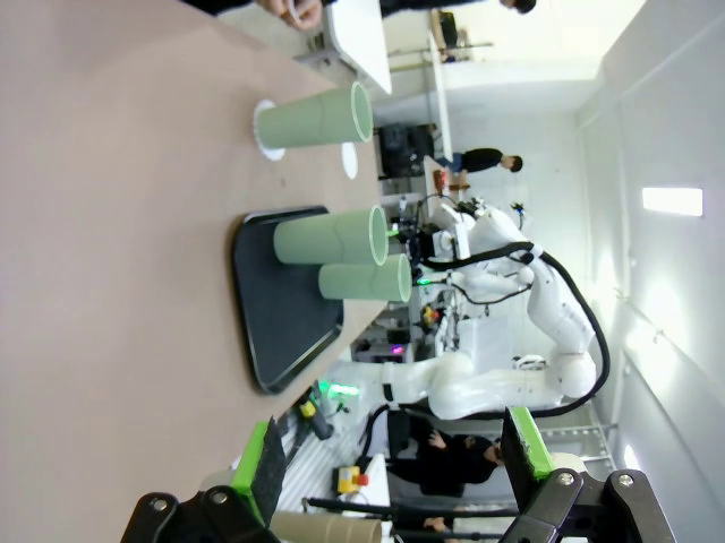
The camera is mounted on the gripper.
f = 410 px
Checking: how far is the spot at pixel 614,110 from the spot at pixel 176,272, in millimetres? Around 4565mm, point to point.
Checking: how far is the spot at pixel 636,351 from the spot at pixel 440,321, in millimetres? Around 2508mm, point to point.
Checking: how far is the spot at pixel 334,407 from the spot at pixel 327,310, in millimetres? Around 405mm, point to point.
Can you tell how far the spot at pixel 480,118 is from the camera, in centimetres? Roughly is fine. Around 476cm.
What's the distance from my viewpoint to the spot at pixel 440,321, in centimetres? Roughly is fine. About 273cm from the camera.
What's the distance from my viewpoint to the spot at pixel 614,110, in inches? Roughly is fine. I'd say 138in.
